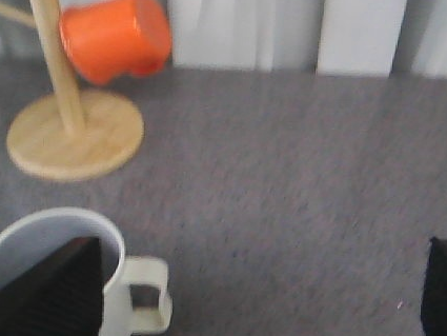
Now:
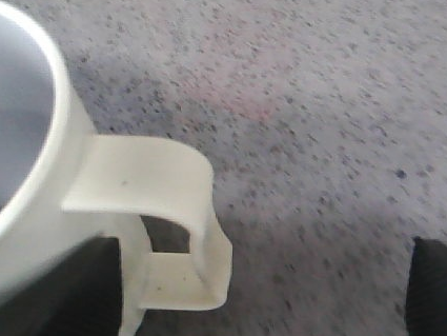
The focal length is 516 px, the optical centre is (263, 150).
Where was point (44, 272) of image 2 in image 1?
moved
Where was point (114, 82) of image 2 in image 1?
hidden
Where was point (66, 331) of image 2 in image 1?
on the gripper
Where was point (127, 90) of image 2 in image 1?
hidden
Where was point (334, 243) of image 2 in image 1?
[206, 288]
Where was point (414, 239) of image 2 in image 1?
on the gripper
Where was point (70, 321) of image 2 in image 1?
on the gripper
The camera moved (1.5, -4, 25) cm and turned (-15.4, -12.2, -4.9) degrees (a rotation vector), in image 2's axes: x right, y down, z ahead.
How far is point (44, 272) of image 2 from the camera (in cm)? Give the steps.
In image 1: it moved, so can't triangulate
Estimated depth ≈ 10.1 cm
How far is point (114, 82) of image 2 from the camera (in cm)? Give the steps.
In image 1: hidden, so can't triangulate
Estimated depth ≈ 23.7 cm
